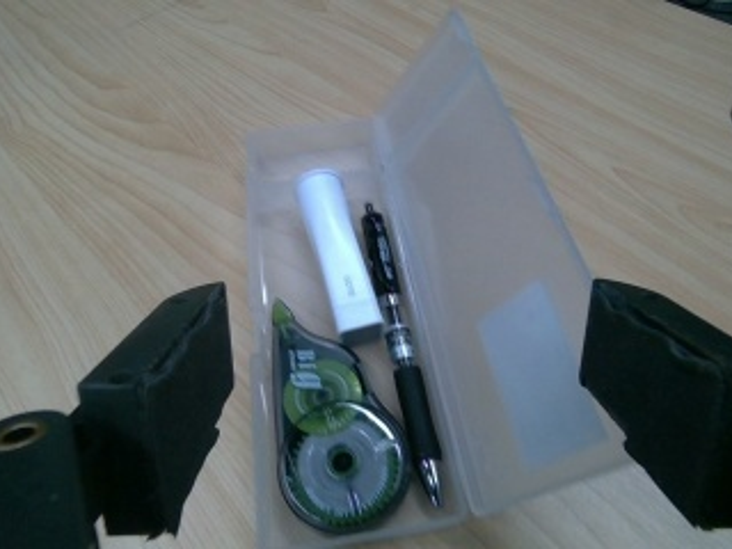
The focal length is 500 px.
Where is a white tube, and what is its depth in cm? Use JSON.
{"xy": [337, 252], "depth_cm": 22.7}
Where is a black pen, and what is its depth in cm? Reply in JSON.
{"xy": [401, 353], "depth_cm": 20.7}
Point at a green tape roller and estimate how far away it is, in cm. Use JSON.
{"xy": [332, 431], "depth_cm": 18.7}
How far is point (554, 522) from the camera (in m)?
0.181
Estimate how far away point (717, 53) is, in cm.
33.6
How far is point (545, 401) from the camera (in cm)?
15.9
